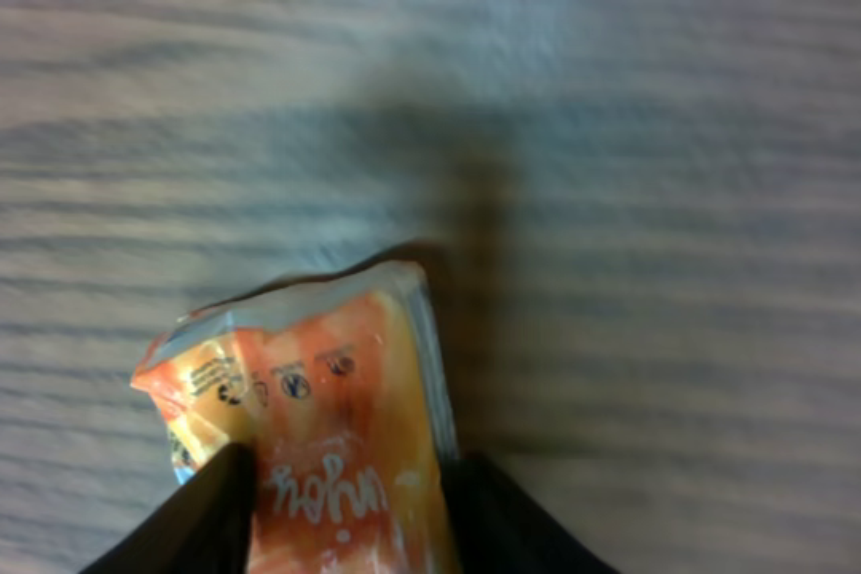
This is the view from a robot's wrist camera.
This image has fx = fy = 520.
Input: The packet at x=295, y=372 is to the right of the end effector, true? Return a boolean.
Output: false
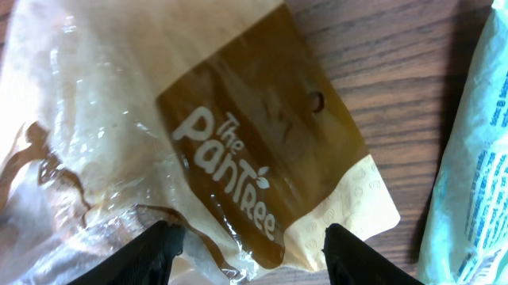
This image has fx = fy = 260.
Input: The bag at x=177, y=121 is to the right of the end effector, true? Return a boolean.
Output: false
